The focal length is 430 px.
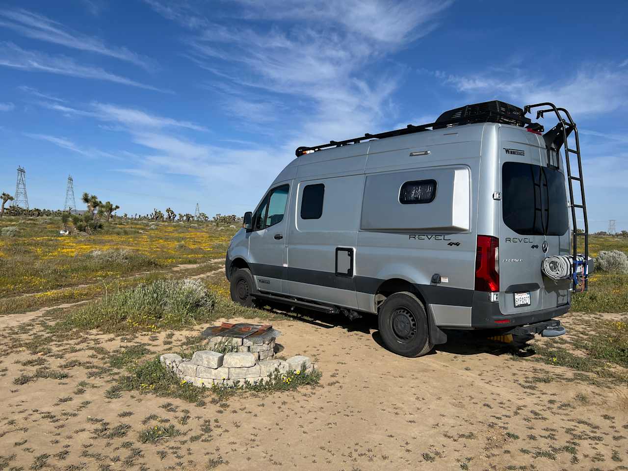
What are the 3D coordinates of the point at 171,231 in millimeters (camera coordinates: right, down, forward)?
(-17185, -445, 52375)

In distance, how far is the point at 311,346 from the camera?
23.0 ft

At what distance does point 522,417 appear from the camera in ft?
14.7

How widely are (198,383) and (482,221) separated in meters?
3.99

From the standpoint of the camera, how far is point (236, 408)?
452 centimetres

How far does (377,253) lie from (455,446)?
3.32 m

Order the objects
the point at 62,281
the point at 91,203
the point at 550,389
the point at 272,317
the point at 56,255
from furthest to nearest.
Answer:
the point at 91,203
the point at 56,255
the point at 62,281
the point at 272,317
the point at 550,389

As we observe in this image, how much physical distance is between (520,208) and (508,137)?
3.16ft

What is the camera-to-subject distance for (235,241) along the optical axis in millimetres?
10148

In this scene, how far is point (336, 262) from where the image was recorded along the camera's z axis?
7.45m

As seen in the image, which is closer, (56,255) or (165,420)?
(165,420)

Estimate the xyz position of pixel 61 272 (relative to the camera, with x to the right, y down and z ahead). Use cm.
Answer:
(-870, 126, 1488)

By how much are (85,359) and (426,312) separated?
4.84 metres

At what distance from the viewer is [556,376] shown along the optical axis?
19.2 feet

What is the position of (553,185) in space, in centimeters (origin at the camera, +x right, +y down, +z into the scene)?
(353, -73, 638)

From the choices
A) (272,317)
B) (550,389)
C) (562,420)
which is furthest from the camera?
(272,317)

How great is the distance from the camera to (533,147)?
6.10 metres

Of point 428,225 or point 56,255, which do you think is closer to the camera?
point 428,225

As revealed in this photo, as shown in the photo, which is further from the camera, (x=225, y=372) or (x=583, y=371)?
(x=583, y=371)

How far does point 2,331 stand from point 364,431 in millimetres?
6787

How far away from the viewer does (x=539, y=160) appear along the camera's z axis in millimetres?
6156

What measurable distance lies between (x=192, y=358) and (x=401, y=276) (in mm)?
3103

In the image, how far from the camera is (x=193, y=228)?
63.2 meters
